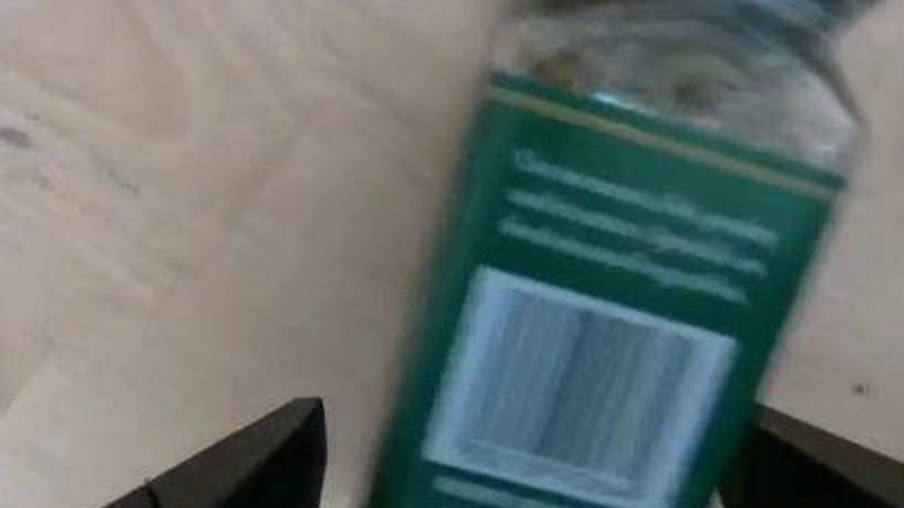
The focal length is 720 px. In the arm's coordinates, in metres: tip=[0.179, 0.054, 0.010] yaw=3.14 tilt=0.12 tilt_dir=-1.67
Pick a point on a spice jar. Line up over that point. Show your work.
Spice jar: pixel (622, 343)
Going straight down, the gripper lands at: (515, 422)
Error right in the picture ≈ 0.009 m
Error up in the picture ≈ 0.021 m
Picture right, in the arm's axes = (cos(yaw), sin(yaw)) = (cos(3.14), sin(3.14)) = (-1.000, 0.002)
Picture up, in the arm's axes = (-sin(yaw), cos(yaw)) = (-0.002, -1.000)
Move = error right × picture right + error up × picture up = 0.009 × (-1.000, 0.002) + 0.021 × (-0.002, -1.000) = (-0.009, -0.021) m
Target = tip + move = (0.179, 0.054) + (-0.009, -0.021) = (0.170, 0.033) m
Distance to move = √((-0.009)² + (-0.021)²) = 0.023 m
Lined up to begin with (within 0.02 m)? 0.023 ≥ 0.02, so no
